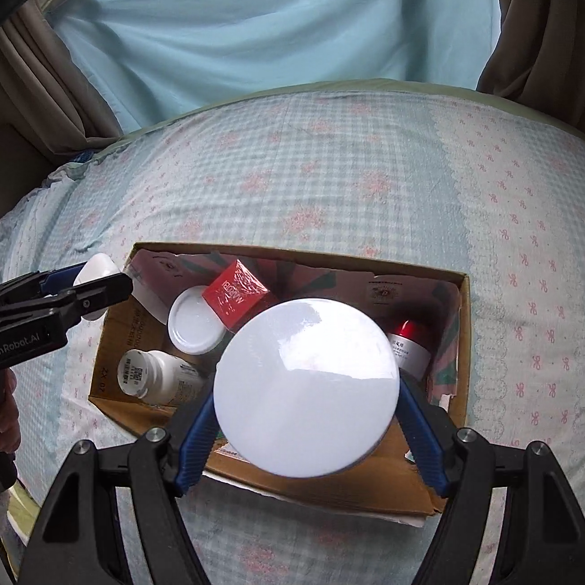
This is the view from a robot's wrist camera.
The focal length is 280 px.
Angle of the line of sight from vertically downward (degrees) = 27
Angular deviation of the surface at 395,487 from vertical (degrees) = 11
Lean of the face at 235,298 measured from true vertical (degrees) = 90
